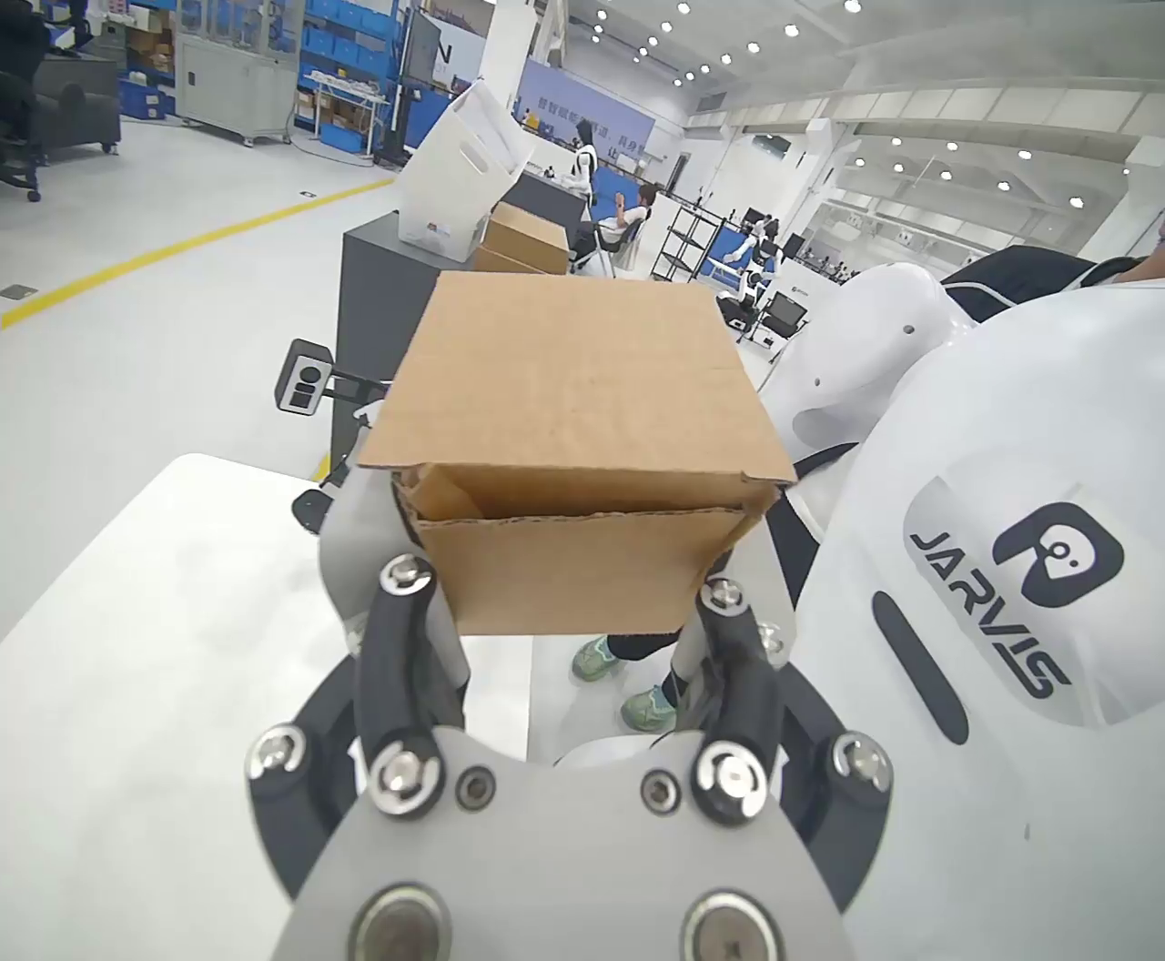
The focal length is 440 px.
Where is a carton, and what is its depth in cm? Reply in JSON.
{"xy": [563, 401], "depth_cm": 8.9}
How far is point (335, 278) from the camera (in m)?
2.82
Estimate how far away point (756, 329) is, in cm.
575.8
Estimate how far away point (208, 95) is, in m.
4.02
